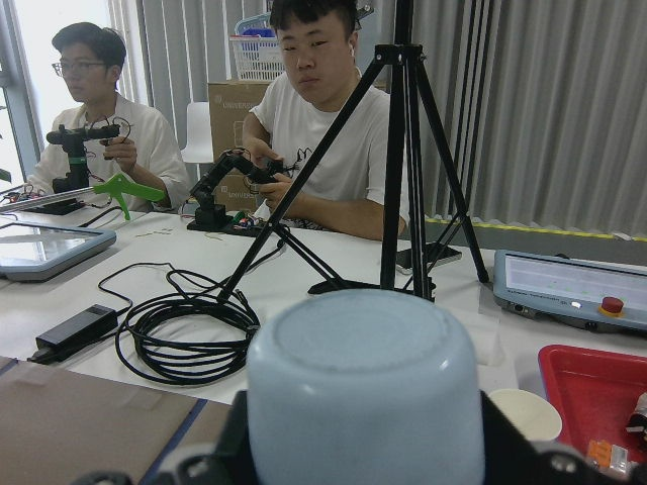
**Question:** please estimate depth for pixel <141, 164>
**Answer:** approximately 1584 millimeters

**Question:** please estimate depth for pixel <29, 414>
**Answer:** approximately 463 millimeters

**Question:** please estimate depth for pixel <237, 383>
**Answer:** approximately 629 millimeters

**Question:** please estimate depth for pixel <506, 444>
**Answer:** approximately 118 millimeters

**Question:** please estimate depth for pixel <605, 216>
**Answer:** approximately 3133 millimeters

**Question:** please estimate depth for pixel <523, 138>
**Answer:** approximately 3069 millimeters

